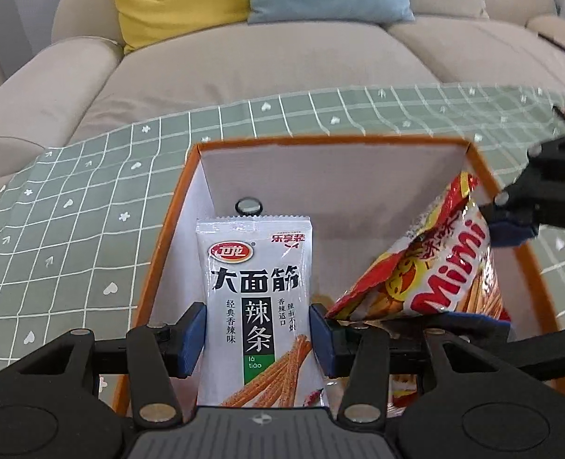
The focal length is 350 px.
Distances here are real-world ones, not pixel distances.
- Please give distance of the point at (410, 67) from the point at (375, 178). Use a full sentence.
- The real-world distance between the point at (410, 67) and the point at (375, 178) is approximately 46.1 cm.
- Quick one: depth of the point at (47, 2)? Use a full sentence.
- The camera sees the point at (47, 2) at a depth of 87.5 cm.
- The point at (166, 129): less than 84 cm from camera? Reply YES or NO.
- YES
